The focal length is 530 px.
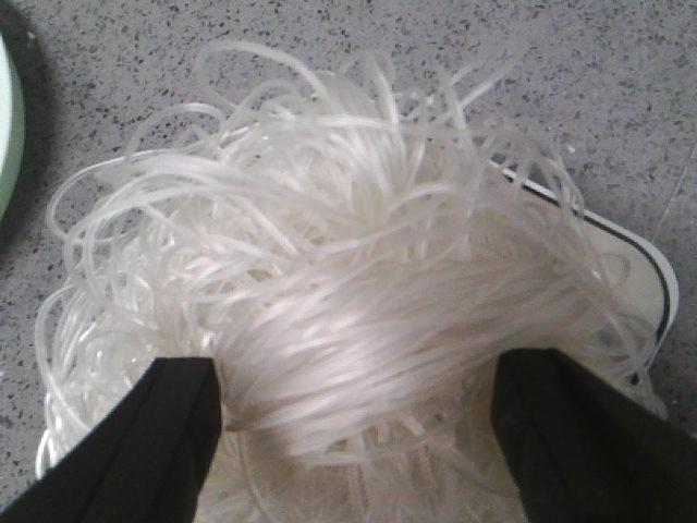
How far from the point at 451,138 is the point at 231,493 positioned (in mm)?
95

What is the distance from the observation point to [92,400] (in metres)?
0.137

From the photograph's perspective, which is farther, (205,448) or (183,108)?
(183,108)

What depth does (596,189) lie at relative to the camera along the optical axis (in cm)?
20.2

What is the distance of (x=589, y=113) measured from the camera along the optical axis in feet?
0.684

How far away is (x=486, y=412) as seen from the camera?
0.114 metres

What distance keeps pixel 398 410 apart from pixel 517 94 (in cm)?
15.0

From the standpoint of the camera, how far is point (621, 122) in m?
0.207

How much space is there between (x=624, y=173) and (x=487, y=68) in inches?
2.62

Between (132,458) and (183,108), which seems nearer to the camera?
(132,458)

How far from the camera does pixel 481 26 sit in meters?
0.220

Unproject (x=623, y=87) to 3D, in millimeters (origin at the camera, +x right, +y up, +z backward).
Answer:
(108, 62, -209)

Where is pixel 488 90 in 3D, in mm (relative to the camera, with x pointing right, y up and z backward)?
(57, 63, -215)

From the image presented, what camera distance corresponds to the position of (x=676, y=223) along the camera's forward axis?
19.7 centimetres

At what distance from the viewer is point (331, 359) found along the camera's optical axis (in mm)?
110

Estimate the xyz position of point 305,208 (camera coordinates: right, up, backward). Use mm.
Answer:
(-9, 9, -124)

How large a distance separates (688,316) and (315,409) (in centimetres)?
15.0

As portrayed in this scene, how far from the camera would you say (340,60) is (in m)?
0.224

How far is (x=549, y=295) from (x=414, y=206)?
36 millimetres

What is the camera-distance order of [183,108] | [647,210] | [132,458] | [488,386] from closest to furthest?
[132,458], [488,386], [647,210], [183,108]

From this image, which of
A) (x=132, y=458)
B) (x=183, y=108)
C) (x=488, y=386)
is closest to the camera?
(x=132, y=458)

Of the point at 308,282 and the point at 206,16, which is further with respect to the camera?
the point at 206,16
